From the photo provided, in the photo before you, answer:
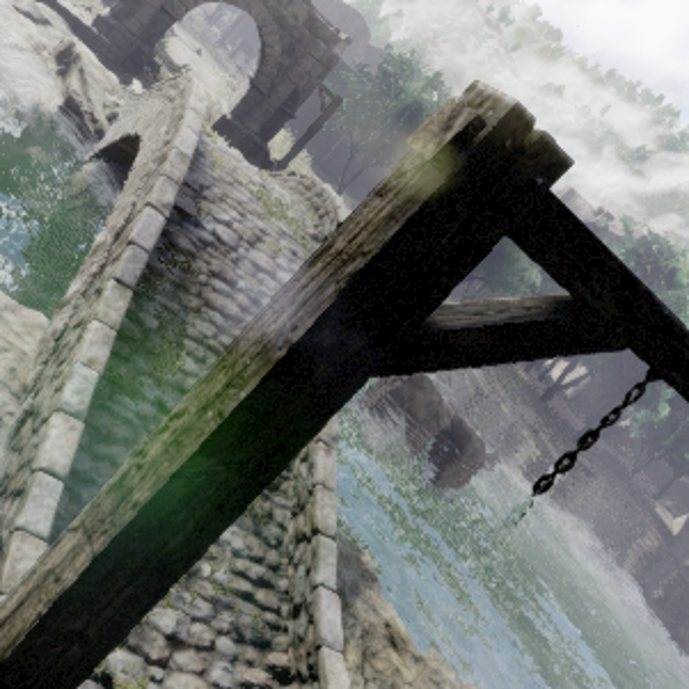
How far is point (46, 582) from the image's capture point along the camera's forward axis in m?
2.53

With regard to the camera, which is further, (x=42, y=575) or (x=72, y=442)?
(x=72, y=442)

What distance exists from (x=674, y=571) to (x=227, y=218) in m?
41.9

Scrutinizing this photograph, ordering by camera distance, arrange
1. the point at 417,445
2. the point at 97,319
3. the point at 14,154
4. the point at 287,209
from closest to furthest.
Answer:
the point at 97,319, the point at 287,209, the point at 14,154, the point at 417,445

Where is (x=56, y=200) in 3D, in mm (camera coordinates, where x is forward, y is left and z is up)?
(17696, 7060, 3634)

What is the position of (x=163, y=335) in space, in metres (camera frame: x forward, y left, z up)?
(10.52, 2.55, 0.21)

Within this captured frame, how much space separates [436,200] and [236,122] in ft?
89.6

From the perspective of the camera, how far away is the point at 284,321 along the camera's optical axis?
2229mm

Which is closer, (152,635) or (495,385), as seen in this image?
(152,635)

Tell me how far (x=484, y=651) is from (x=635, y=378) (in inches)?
1095

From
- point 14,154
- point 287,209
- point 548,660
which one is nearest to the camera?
point 287,209

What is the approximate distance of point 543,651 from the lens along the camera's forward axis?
22.2 m

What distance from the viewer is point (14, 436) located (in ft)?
29.3

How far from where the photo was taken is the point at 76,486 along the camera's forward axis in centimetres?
850

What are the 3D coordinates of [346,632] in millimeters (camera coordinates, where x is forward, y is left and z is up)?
(10633, -42, -3733)

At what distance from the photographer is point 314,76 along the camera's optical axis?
89.7 ft

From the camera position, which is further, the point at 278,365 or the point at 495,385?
the point at 495,385

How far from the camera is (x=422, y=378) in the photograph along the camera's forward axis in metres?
23.0

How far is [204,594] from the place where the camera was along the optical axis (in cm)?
900

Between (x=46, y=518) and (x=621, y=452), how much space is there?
61.2 m

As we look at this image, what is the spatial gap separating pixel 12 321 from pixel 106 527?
8.99 m

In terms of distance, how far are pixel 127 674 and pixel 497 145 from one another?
696cm

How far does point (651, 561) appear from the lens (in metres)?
42.2
